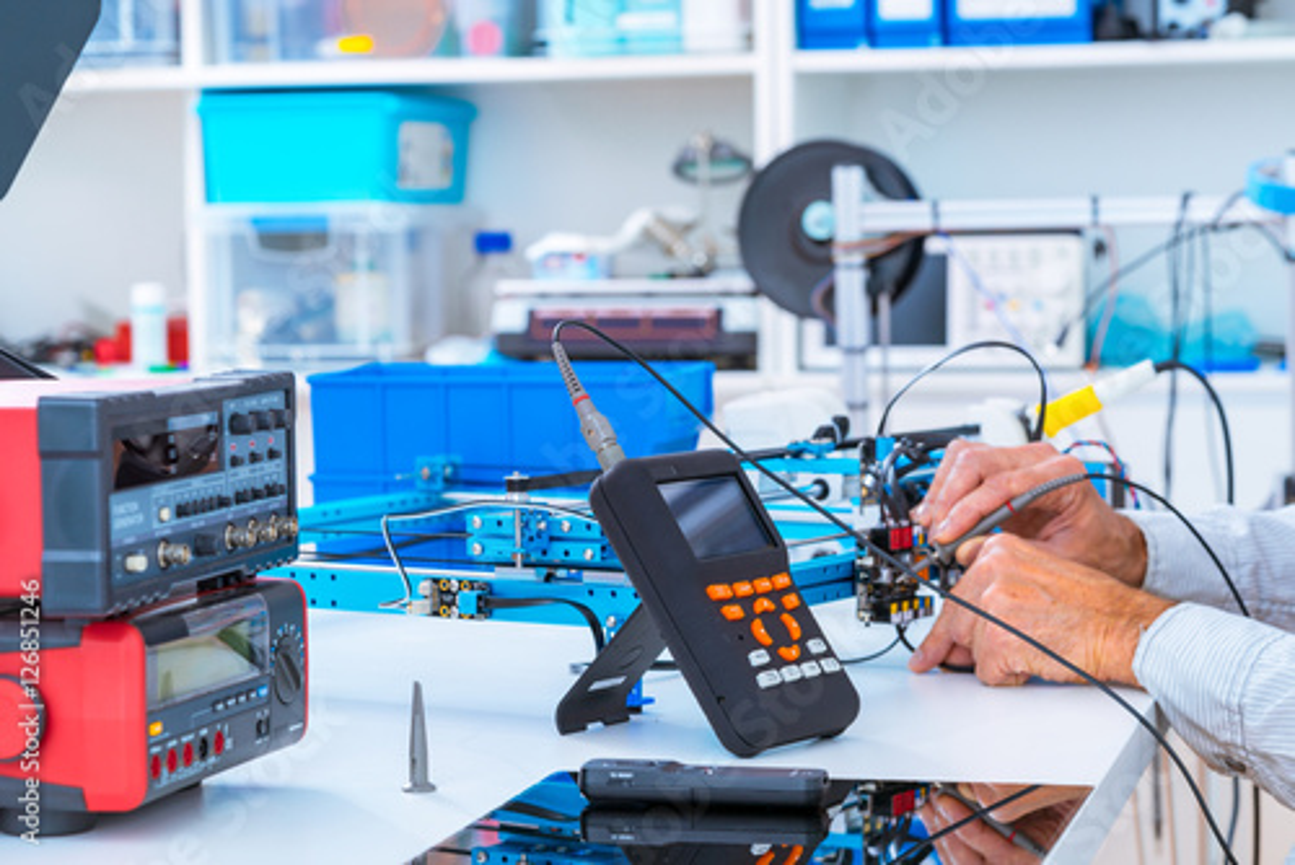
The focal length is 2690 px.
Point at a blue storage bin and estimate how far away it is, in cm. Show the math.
Position in the image: (490, 418)
Edges: (314, 433), (708, 402)
Span in pixels = √((708 - 314)² + (433 - 402)²) = 395 px
Real span ≈ 28.5 cm
Depth = focal length · real span / span in pixels = 2690 · 28.5 / 395 = 194.1 cm
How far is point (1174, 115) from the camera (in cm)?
299.2
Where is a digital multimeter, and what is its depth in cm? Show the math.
Position in the image: (723, 599)
Edges: (641, 459), (809, 736)
Span in pixels = √((809 - 641)² + (736 - 459)²) = 324 px
Real span ≈ 17.3 cm
Depth = focal length · real span / span in pixels = 2690 · 17.3 / 324 = 143.6 cm
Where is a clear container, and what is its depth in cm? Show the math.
Position in the image: (330, 280)
Edges: (211, 296), (470, 260)
Span in pixels = √((470 - 211)² + (296 - 260)²) = 261 px
Real span ≈ 29.3 cm
Depth = focal length · real span / span in pixels = 2690 · 29.3 / 261 = 302.0 cm
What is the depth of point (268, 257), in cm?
307.7
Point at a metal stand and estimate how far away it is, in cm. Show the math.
Position in the image: (850, 293)
Edges: (845, 167), (858, 431)
Span in pixels = √((858 - 845)² + (431 - 167)²) = 264 px
Real span ≈ 20.5 cm
Depth = focal length · real span / span in pixels = 2690 · 20.5 / 264 = 208.9 cm
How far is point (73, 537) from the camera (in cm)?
127.9
